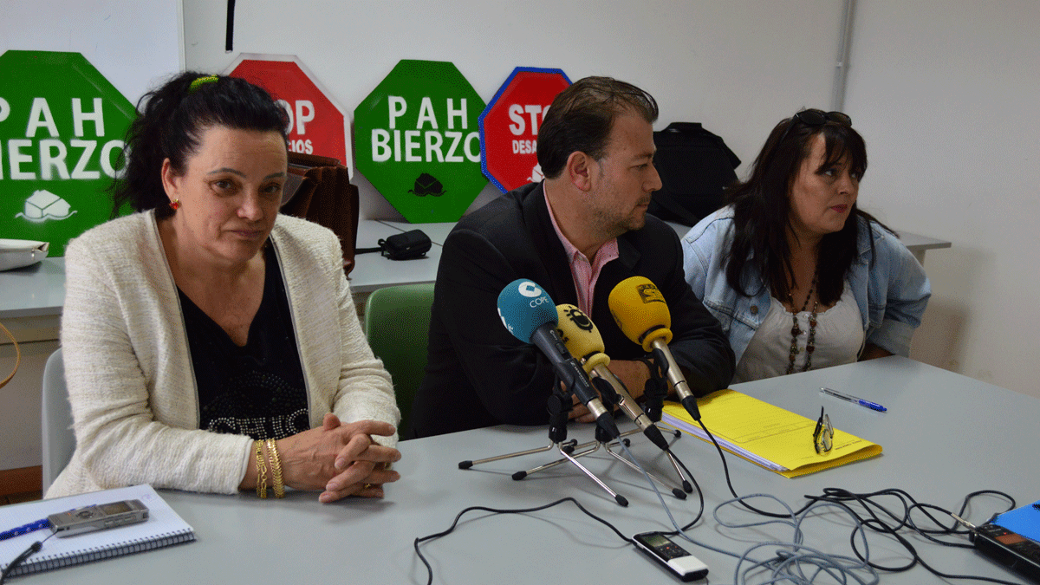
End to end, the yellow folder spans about 0.3 metres.
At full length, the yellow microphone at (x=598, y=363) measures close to 0.2 metres.
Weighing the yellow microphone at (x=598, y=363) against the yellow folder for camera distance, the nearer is the yellow microphone.
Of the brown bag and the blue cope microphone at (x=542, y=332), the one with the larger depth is the brown bag.
